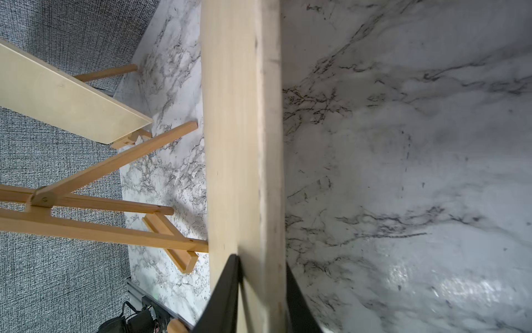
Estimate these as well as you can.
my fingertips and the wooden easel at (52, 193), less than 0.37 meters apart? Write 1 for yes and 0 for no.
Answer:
1
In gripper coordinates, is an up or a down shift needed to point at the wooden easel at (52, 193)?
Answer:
down
